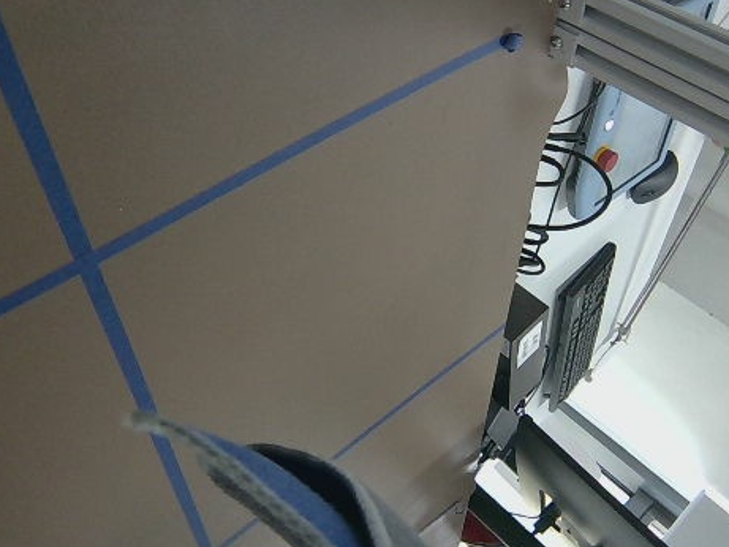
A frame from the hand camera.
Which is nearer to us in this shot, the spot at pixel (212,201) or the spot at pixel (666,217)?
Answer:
The spot at pixel (212,201)
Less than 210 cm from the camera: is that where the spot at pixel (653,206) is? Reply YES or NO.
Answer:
YES
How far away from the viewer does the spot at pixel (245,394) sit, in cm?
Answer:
Around 55.9 cm
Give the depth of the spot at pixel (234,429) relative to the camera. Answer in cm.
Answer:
Around 57.7 cm
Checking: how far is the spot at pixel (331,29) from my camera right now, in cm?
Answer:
Around 39.9 cm
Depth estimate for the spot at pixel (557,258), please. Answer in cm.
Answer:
Around 113.5 cm
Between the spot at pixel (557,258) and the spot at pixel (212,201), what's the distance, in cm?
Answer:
Around 81.6 cm
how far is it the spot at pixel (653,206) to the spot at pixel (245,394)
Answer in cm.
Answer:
Around 100.8 cm
